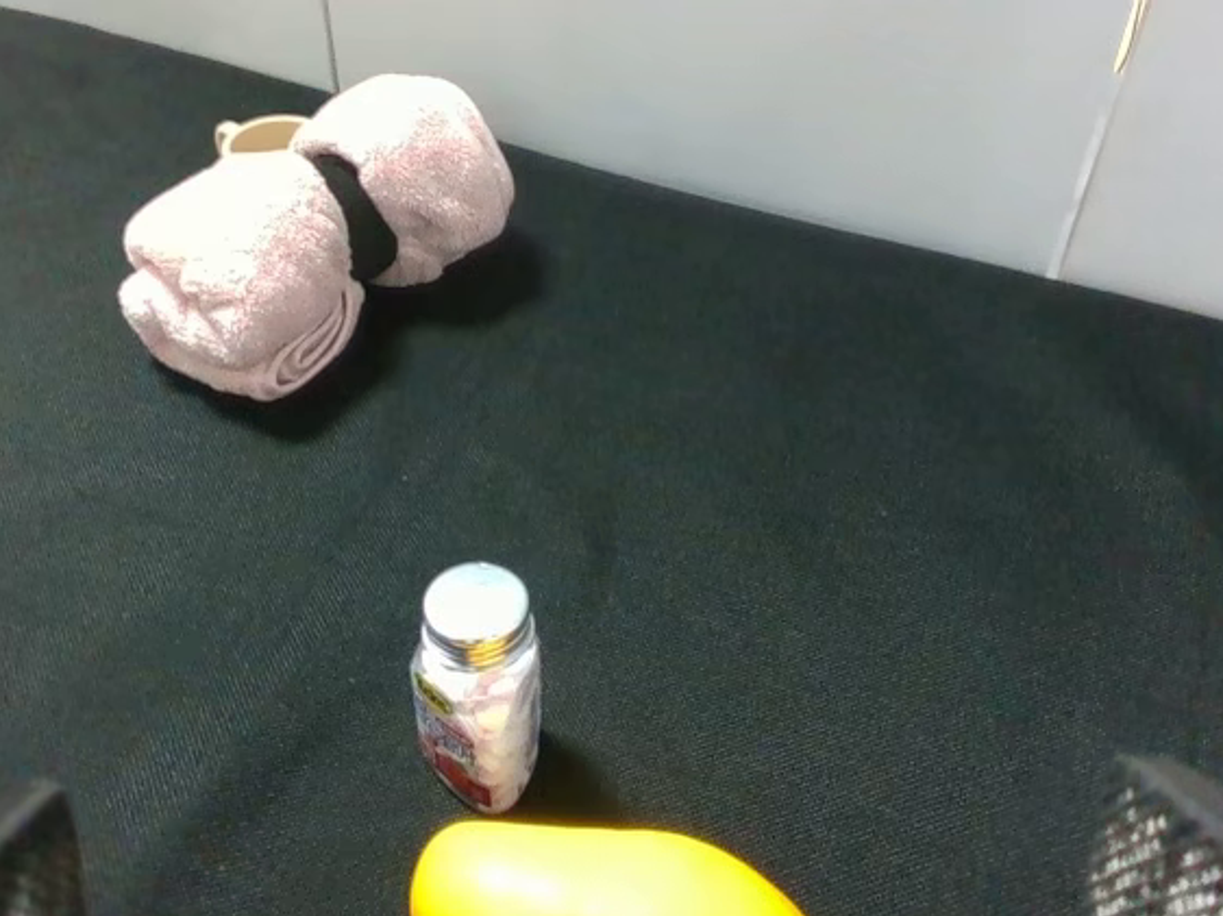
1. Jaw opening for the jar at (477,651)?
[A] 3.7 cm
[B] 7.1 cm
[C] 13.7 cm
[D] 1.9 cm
[A] 3.7 cm
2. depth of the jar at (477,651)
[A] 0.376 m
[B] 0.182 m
[A] 0.376 m
